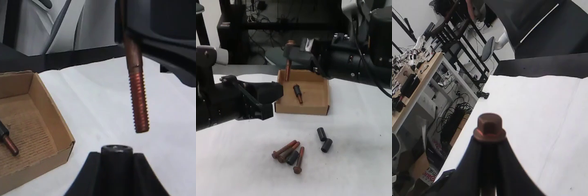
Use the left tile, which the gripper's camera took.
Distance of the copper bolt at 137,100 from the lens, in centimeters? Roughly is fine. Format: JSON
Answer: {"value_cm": 12}
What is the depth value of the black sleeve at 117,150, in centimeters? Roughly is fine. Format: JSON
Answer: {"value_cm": 10}
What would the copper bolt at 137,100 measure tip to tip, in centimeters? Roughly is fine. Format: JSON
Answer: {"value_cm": 5}
